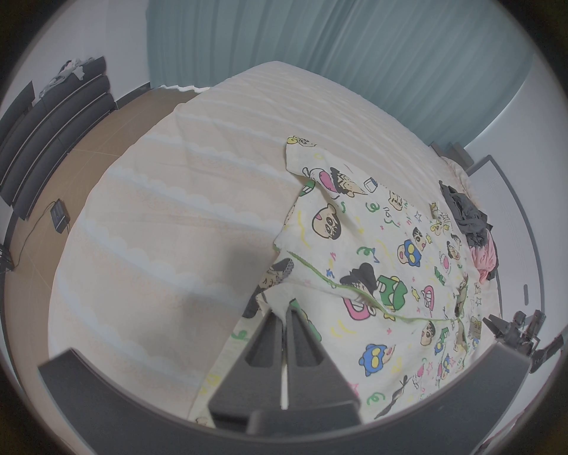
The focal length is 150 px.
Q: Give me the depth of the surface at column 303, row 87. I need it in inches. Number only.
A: 16.4
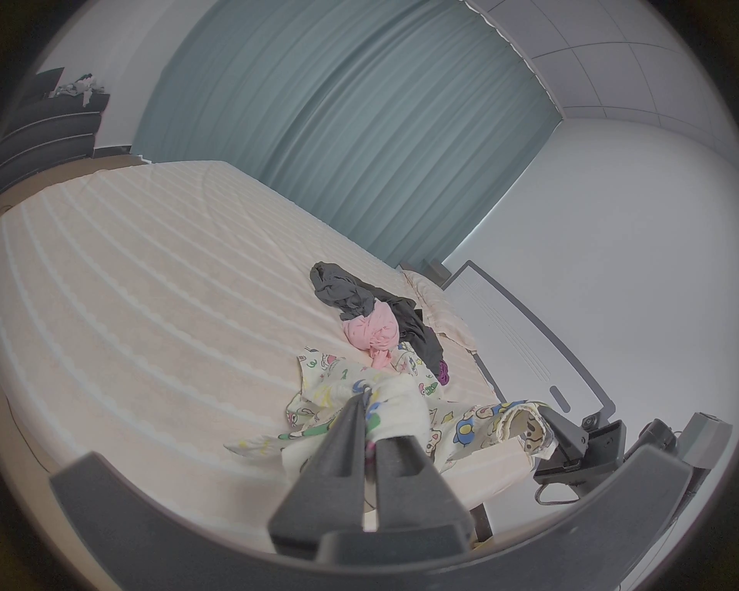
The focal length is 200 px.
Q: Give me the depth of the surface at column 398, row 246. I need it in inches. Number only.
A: 71.3
